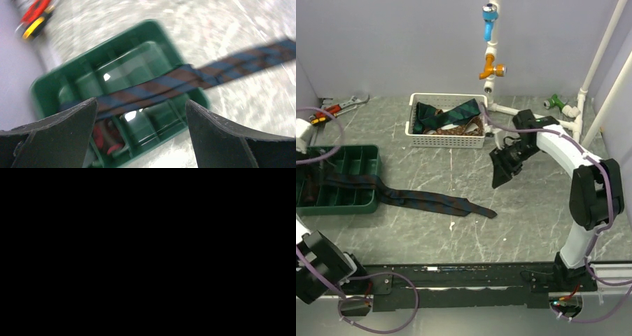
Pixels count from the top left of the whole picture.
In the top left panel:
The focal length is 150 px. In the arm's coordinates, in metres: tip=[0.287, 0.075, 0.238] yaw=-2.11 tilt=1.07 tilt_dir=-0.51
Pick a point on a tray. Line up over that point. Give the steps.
Tray: pixel (150, 23)
Where the gripper would land: (150, 109)
Error right in the image ≈ 0.002 m
Error up in the image ≈ 0.180 m
Image right, in the arm's axes = (cos(yaw), sin(yaw)) = (cos(-2.11), sin(-2.11)) = (-0.513, -0.858)
Image up, in the arm's axes = (-sin(yaw), cos(yaw)) = (0.858, -0.513)
Move = error right × image right + error up × image up = 0.002 × (-0.513, -0.858) + 0.180 × (0.858, -0.513) = (0.153, -0.094) m
Target = tip + move = (0.287, 0.075) + (0.153, -0.094) = (0.440, -0.019) m
Length of the move = √(0.153² + (-0.094)²) = 0.180 m
Already lined up (within 0.02 m)? 0.180 ≥ 0.02, so no
